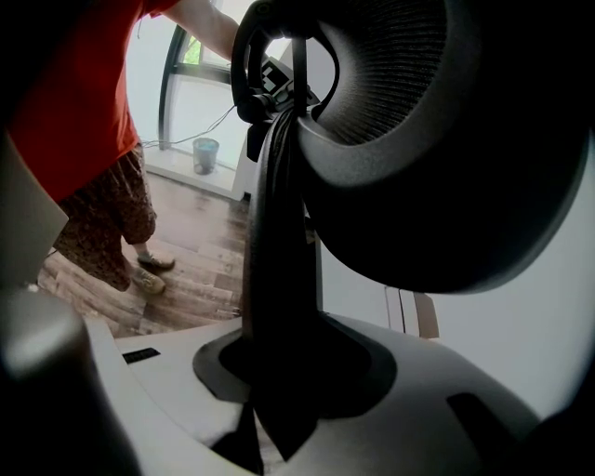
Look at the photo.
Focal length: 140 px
Prompt: Is the point at (370, 296) more than 23 centimetres from where the picture was taken? True or false?
Response: True

Prompt: I'd like the distance from the camera to the point at (234, 271).
Response: That's 92.9 centimetres.

Prompt: dist the point at (370, 296) to the point at (181, 160)?
Response: Estimated: 177.6 centimetres.

